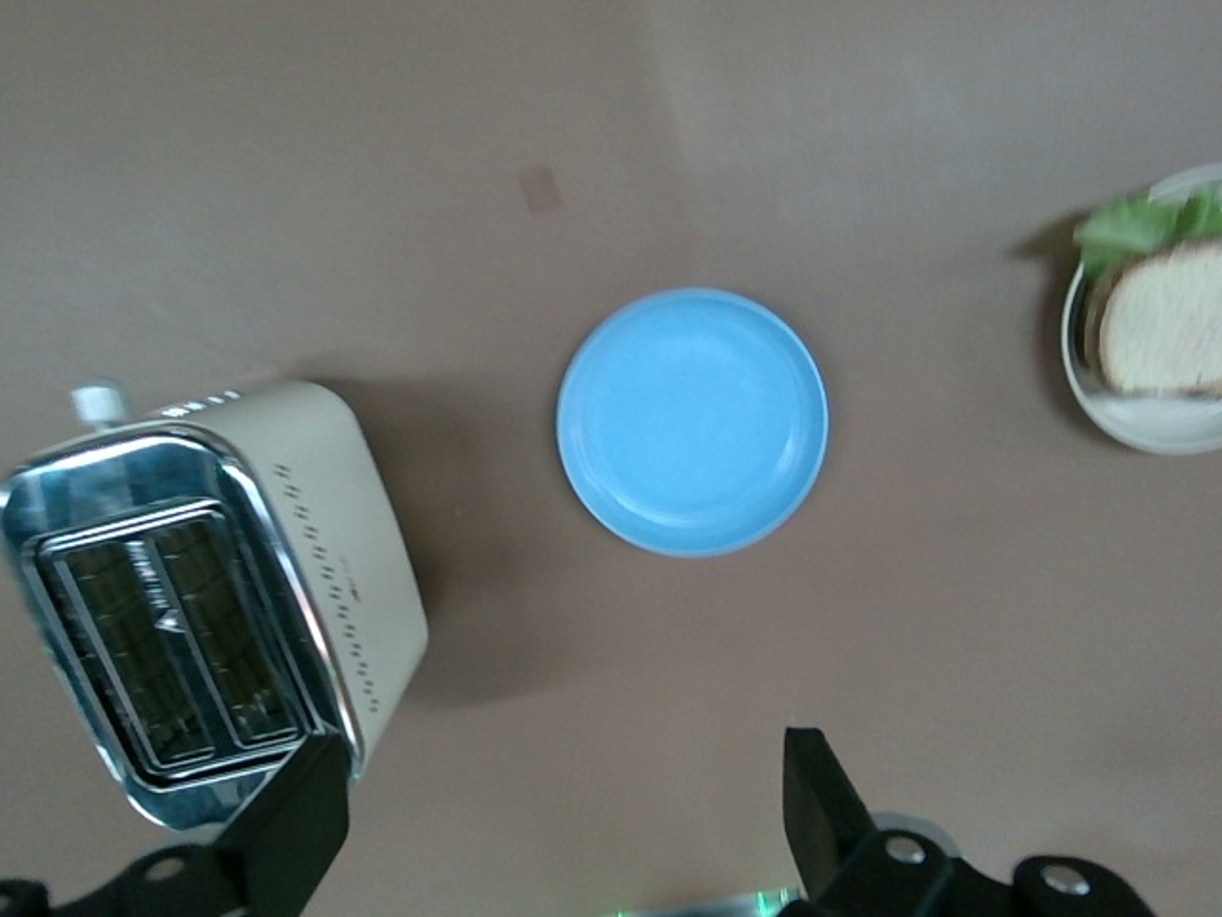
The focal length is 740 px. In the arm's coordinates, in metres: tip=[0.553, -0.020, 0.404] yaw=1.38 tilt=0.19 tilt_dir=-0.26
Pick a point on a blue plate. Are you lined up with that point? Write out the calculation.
Blue plate: at (694, 400)
Going straight down, the gripper lands at: (609, 403)
Offset right in the picture: about 0.063 m
Offset up in the picture: about 0.001 m
Picture right, in the arm's axes = (cos(yaw), sin(yaw)) = (cos(1.38), sin(1.38)) = (0.190, 0.982)
Picture up, in the arm's axes = (-sin(yaw), cos(yaw)) = (-0.982, 0.190)
Move = offset right * picture right + offset up * picture up = 0.063 * (0.190, 0.982) + 0.001 * (-0.982, 0.190) = (0.011, 0.062) m
New position = tip + move = (0.553, -0.020) + (0.011, 0.062) = (0.564, 0.042) m
Length of the move = sqrt(0.011^2 + 0.062^2) = 0.063 m
Lined up (within 0.02 m)? 0.063 >= 0.02, so no
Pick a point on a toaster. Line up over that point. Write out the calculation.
Toaster: at (210, 554)
Going straight down, the gripper lands at: (609, 403)
Offset right in the picture: about -0.226 m
Offset up in the picture: about -0.056 m
Picture right, in the arm's axes = (cos(yaw), sin(yaw)) = (cos(1.38), sin(1.38)) = (0.190, 0.982)
Picture up, in the arm's axes = (-sin(yaw), cos(yaw)) = (-0.982, 0.190)
Move = offset right * picture right + offset up * picture up = -0.226 * (0.190, 0.982) + (-0.056) * (-0.982, 0.190) = (0.012, -0.233) m
New position = tip + move = (0.553, -0.020) + (0.012, -0.233) = (0.565, -0.253) m
Length of the move = sqrt(0.012^2 + (-0.233)^2) = 0.233 m
Lined up before moving (within 0.02 m)? 0.233 >= 0.02, so no
